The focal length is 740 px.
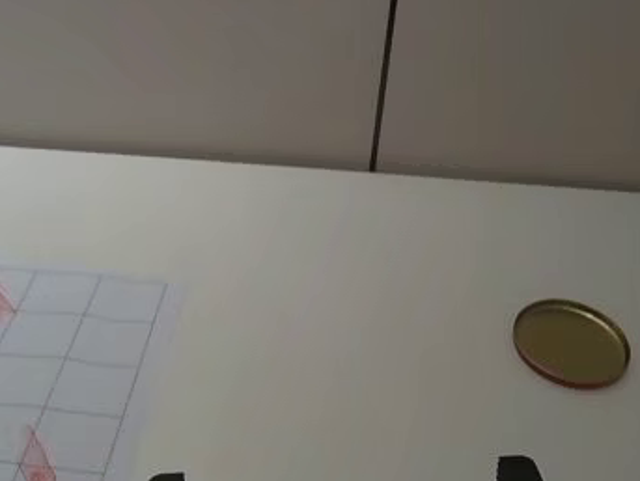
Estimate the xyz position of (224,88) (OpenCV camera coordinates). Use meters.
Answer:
(-0.067, -0.106, 0.526)

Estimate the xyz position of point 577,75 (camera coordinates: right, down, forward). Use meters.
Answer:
(0.177, -0.113, 0.515)

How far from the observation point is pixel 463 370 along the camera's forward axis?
0.399 meters

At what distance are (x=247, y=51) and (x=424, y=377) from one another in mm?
255

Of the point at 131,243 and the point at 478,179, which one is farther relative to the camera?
the point at 478,179

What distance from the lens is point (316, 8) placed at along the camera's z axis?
48.9cm

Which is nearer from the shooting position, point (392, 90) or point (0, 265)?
point (0, 265)

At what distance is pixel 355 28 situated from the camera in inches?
19.55

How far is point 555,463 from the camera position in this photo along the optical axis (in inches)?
14.07

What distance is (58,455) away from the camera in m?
0.340

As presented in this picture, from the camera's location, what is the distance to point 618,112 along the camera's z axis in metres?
0.532

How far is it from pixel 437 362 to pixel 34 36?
0.344 metres

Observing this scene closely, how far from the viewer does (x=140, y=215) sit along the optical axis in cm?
47.8

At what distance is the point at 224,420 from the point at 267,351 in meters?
0.051

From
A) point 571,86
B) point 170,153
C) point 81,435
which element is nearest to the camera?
point 81,435

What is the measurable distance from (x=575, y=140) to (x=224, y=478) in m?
0.363

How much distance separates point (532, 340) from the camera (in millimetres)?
416

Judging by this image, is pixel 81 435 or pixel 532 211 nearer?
pixel 81 435

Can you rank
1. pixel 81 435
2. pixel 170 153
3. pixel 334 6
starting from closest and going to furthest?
pixel 81 435 → pixel 334 6 → pixel 170 153

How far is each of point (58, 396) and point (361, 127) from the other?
0.288 meters

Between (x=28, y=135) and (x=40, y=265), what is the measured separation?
157 millimetres

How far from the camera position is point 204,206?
0.489 m

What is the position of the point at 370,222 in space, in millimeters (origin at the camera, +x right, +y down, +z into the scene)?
(33, -11, 489)
